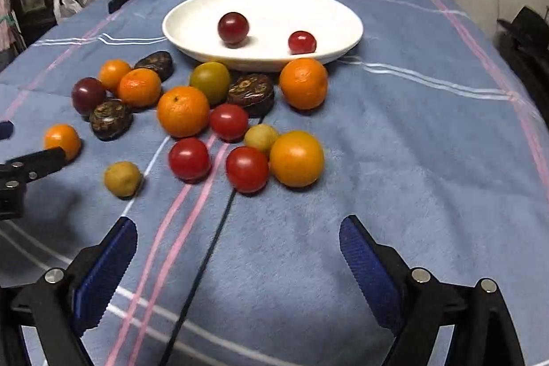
<question>In terms of the image's left and right, which way does the tomato at x=246, y=165 go to reach the dark brown fruit at x=110, y=119? Format: JSON</question>
<answer>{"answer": "left"}</answer>
<question>If the robot picked up the white plate at x=275, y=11 and carried it to the yellow-green fruit at x=122, y=177, would that object end up farther from the camera or closer to it than where it started? Format: JSON</question>
<answer>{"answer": "closer"}</answer>
<question>Thinking about the white plate at x=275, y=11, would the tomato at x=246, y=165 need to go farther away from the camera or closer to the camera to end up in the same spot? Format: JSON</question>
<answer>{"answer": "farther"}</answer>
<question>Which way across the photo must the tomato at x=246, y=165 be dragged so that it reaches the yellow-green fruit at x=122, y=177? Answer right or left. Format: JSON</question>
<answer>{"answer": "left"}</answer>
<question>Picture-wise, is the dark brown fruit at x=110, y=119 up or down from the white plate at x=275, y=11? Format: JSON</question>
<answer>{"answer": "down"}</answer>
